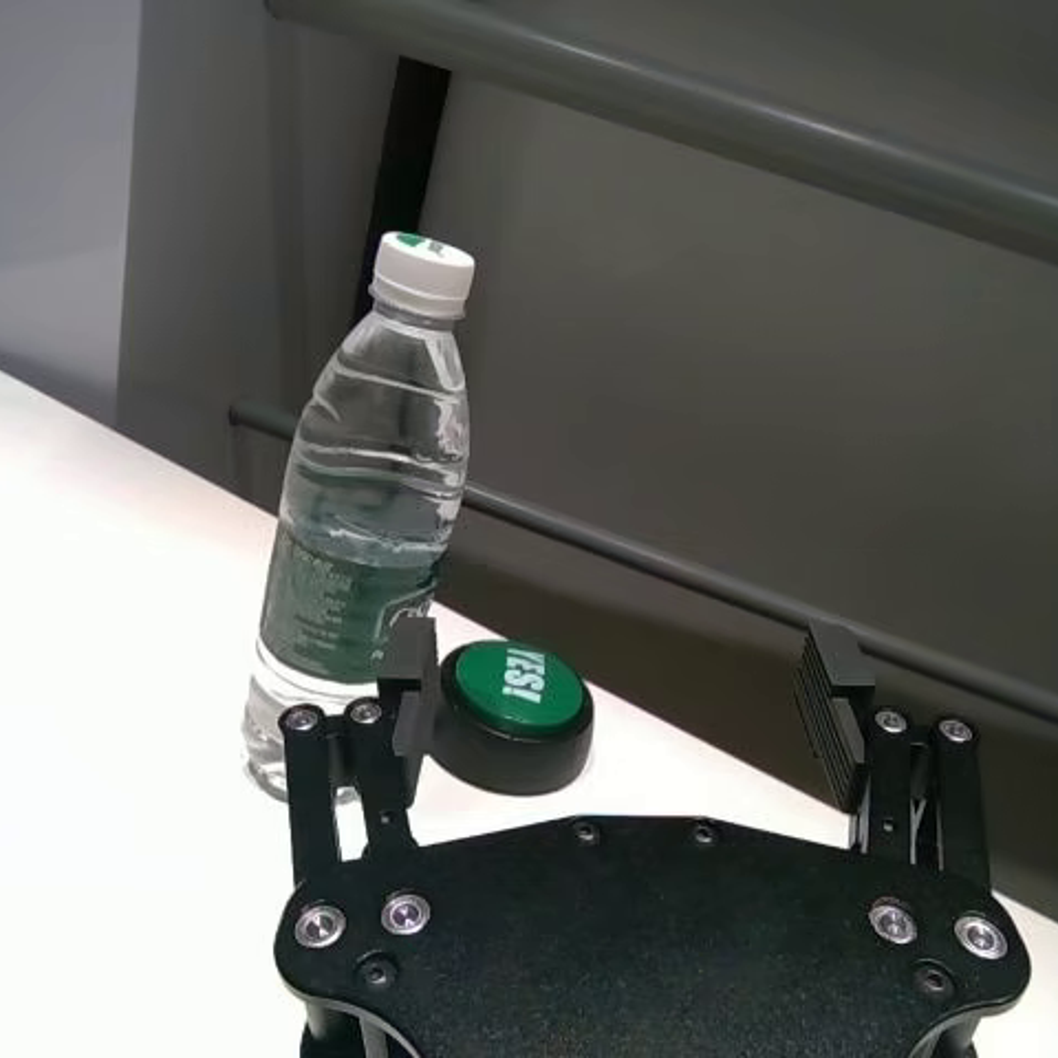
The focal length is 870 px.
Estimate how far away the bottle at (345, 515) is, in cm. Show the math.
Physical size ≈ 5.3 cm
Endpoints: (280, 502), (448, 536)
Size in the image = √((448 - 280)² + (536 - 502)²) = 171 px
Distance = focal length · physical size / size in the image = 870 · 5.3 / 171 = 27.0 cm
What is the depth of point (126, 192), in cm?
53.6
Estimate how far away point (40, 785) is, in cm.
31.4
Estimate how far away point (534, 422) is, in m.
0.901
